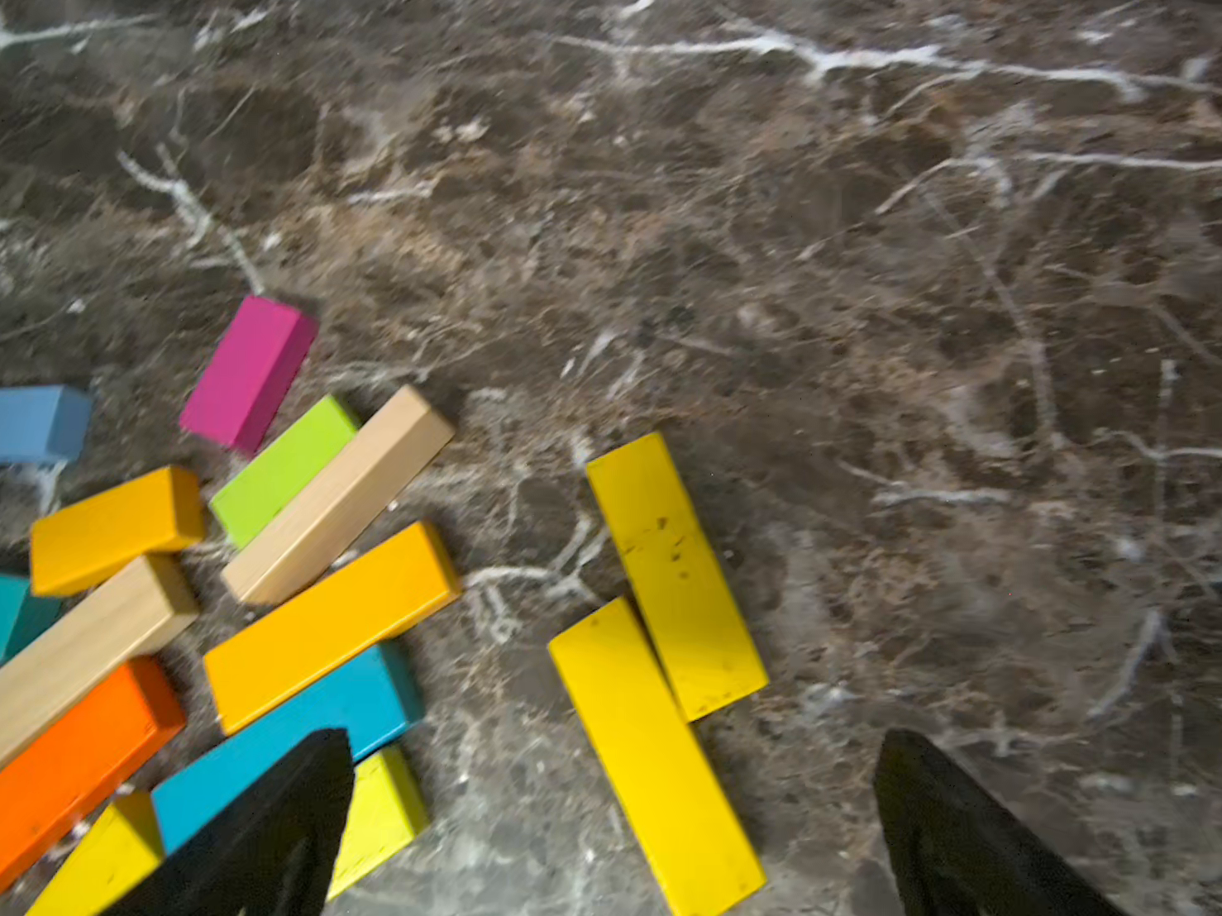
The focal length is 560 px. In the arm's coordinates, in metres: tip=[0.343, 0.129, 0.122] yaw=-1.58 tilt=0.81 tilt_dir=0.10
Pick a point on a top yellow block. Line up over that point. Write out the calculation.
Top yellow block: at (708, 652)
Where the gripper would land: (645, 703)
Gap right in the picture ≈ 0.021 m
Gap up in the picture ≈ 0.014 m
Picture right, in the arm's axes = (cos(yaw), sin(yaw)) = (cos(-1.58), sin(-1.58)) = (-0.009, -1.000)
Picture up, in the arm's axes = (-sin(yaw), cos(yaw)) = (1.000, -0.009)
Move = gap right · picture right + gap up · picture up = 0.021 · (-0.009, -1.000) + 0.014 · (1.000, -0.009) = (0.014, -0.021) m
New position = tip + move = (0.343, 0.129) + (0.014, -0.021) = (0.357, 0.108) m
Distance to move = √(0.014² + (-0.021)²) = 0.025 m
Lined up before moving (within 0.02 m)? 0.025 ≥ 0.02, so no
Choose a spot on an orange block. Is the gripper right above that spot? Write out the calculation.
Orange block: at (68, 772)
Where the gripper would land: (645, 703)
Gap right in the picture ≈ -0.209 m
Gap up in the picture ≈ -0.025 m
Picture right, in the arm's axes = (cos(yaw), sin(yaw)) = (cos(-1.58), sin(-1.58)) = (-0.009, -1.000)
Picture up, in the arm's axes = (-sin(yaw), cos(yaw)) = (1.000, -0.009)
Move = gap right · picture right + gap up · picture up = -0.209 · (-0.009, -1.000) + (-0.025) · (1.000, -0.009) = (-0.023, 0.209) m
New position = tip + move = (0.343, 0.129) + (-0.023, 0.209) = (0.320, 0.338) m
Distance to move = √((-0.023)² + 0.209²) = 0.210 m
Lined up (within 0.02 m)? 0.210 ≥ 0.02, so no
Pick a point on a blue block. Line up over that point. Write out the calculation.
Blue block: at (365, 700)
Where the gripper would land: (645, 703)
Gap right in the picture ≈ -0.098 m
Gap up in the picture ≈ -0.001 m
Picture right, in the arm's axes = (cos(yaw), sin(yaw)) = (cos(-1.58), sin(-1.58)) = (-0.009, -1.000)
Picture up, in the arm's axes = (-sin(yaw), cos(yaw)) = (1.000, -0.009)
Move = gap right · picture right + gap up · picture up = -0.098 · (-0.009, -1.000) + (-0.001) · (1.000, -0.009) = (0.000, 0.098) m
New position = tip + move = (0.343, 0.129) + (0.000, 0.098) = (0.343, 0.227) m
Distance to move = √(0.000² + 0.098²) = 0.098 m
Lined up before moving (within 0.02 m)? 0.098 ≥ 0.02, so no
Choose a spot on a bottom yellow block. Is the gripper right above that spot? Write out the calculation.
Bottom yellow block: at (117, 855)
Where the gripper would land: (645, 703)
Gap right in the picture ≈ -0.182 m
Gap up in the picture ≈ -0.048 m
Picture right, in the arm's axes = (cos(yaw), sin(yaw)) = (cos(-1.58), sin(-1.58)) = (-0.009, -1.000)
Picture up, in the arm's axes = (-sin(yaw), cos(yaw)) = (1.000, -0.009)
Move = gap right · picture right + gap up · picture up = -0.182 · (-0.009, -1.000) + (-0.048) · (1.000, -0.009) = (-0.046, 0.182) m
New position = tip + move = (0.343, 0.129) + (-0.046, 0.182) = (0.297, 0.311) m
Distance to move = √((-0.046)² + 0.182²) = 0.188 m
Lined up (within 0.02 m)? 0.188 ≥ 0.02, so no
